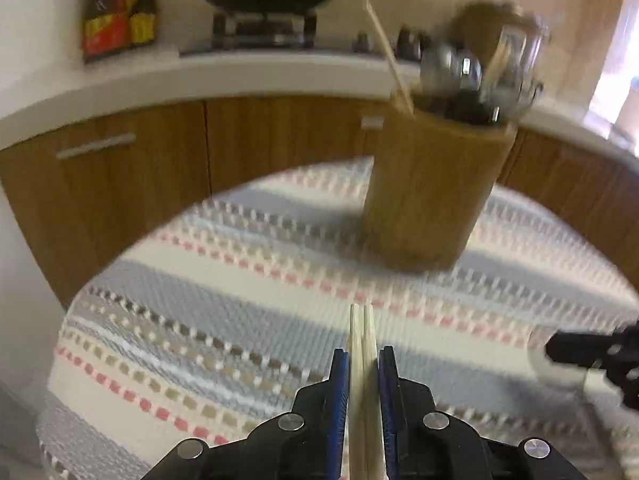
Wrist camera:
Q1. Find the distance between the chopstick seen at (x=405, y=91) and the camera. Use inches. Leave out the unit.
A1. 7.8

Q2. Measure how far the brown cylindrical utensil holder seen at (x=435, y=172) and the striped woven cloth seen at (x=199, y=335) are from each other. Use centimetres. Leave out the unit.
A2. 18.4

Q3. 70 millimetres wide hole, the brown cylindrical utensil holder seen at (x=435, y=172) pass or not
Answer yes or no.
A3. no

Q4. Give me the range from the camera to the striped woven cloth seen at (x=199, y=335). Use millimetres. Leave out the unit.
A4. 188

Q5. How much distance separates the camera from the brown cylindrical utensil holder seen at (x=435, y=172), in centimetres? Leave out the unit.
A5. 19.9

